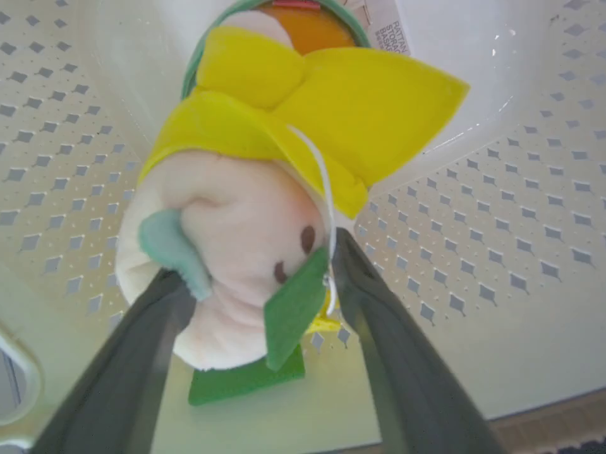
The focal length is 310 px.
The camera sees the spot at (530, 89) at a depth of 0.186 m.
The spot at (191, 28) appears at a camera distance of 0.176 m.
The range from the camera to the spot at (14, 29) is 0.126 m.
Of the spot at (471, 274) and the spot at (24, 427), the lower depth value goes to the spot at (24, 427).
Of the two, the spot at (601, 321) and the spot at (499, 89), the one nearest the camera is the spot at (601, 321).
